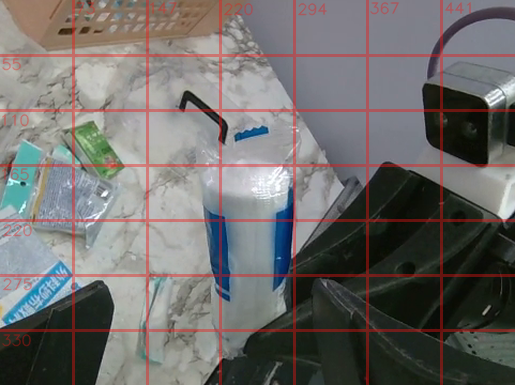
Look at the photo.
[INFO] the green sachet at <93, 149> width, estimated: 3 centimetres
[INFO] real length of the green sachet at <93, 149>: 6 centimetres
